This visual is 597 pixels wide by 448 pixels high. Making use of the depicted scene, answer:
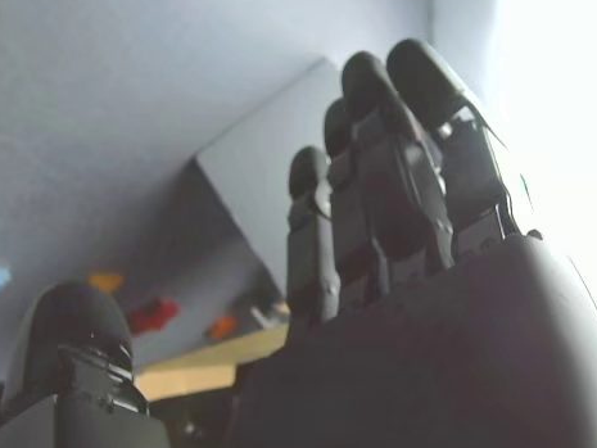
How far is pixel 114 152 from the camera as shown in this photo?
32.5cm

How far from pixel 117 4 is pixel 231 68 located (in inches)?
3.62

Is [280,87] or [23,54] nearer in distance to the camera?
[23,54]

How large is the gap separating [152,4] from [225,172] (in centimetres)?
13.3

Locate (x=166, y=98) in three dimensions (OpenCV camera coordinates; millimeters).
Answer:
(-93, -89, 310)

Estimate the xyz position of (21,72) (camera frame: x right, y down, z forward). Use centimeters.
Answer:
(-15.3, -8.4, 24.6)

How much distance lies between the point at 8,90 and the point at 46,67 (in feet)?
0.08

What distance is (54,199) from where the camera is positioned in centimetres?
33.0

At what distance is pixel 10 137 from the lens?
27.4 centimetres

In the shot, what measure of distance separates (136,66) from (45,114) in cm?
6.3

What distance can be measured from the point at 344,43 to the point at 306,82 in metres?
0.05

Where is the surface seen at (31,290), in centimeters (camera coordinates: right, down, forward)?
(-24.1, 6.1, 40.1)

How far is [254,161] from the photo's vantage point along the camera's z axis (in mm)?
349

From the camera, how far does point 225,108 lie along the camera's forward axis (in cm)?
34.7

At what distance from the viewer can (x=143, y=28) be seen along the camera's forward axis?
0.26m

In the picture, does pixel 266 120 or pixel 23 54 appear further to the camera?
pixel 266 120

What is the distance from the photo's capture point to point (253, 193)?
0.34m

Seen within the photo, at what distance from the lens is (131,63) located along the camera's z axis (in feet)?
0.91

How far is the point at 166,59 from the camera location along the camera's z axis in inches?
11.30

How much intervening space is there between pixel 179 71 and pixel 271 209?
4.53 inches
